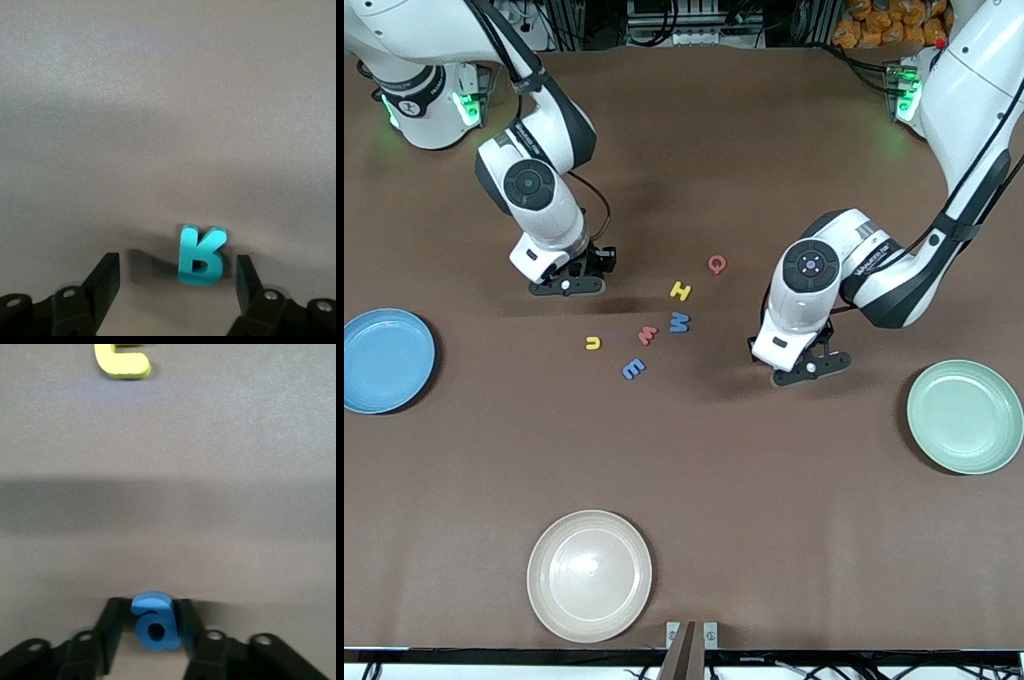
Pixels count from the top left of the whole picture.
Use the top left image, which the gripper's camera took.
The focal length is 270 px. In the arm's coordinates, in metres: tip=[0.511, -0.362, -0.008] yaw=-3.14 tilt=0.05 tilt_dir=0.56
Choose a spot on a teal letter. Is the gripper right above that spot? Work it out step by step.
Teal letter: pixel (201, 255)
Spot straight below the gripper: (177, 273)
Offset right in the image ≈ 0.015 m
Offset up in the image ≈ 0.017 m
Image right, in the arm's axes = (cos(yaw), sin(yaw)) = (cos(-3.14), sin(-3.14)) = (-1.000, -0.002)
Image up, in the arm's axes = (-sin(yaw), cos(yaw)) = (0.002, -1.000)
Move = offset right * image right + offset up * image up = 0.015 * (-1.000, -0.002) + 0.017 * (0.002, -1.000) = (-0.015, -0.017) m
Goal = tip + move = (0.511, -0.362) + (-0.015, -0.017) = (0.496, -0.379) m
Distance to move = sqrt((-0.015)^2 + (-0.017)^2) = 0.023 m
Lined up (within 0.02 m)? 0.023 >= 0.02, so no
